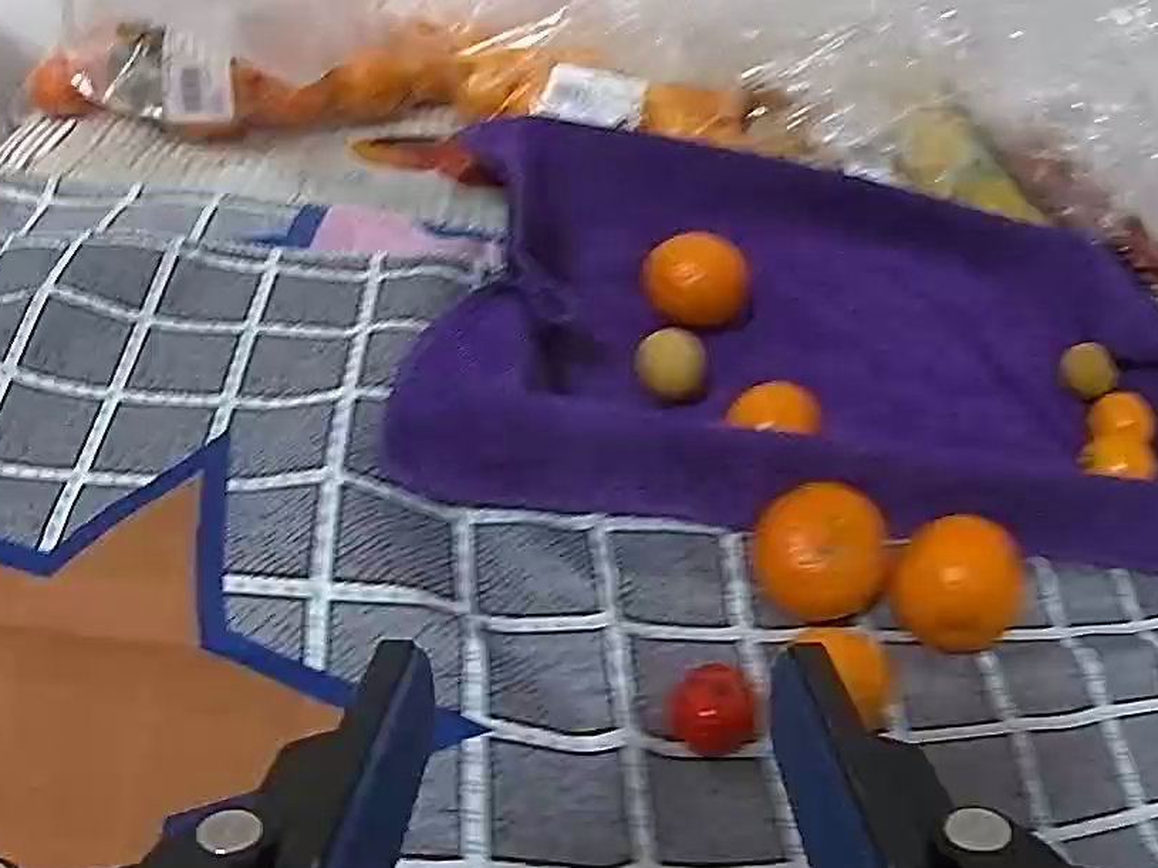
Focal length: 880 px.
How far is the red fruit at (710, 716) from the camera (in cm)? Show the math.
Real size ≈ 2.4 cm
Opposite edges: (710, 662), (710, 755)
Size in pixels = 755 - 662 = 93 px
Distance from the camera = focal length * real size / size in pixels = 880 * 2.4 / 93 = 22.7 cm
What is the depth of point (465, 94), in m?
0.45
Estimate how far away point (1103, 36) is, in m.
0.37
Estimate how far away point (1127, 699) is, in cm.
25.7
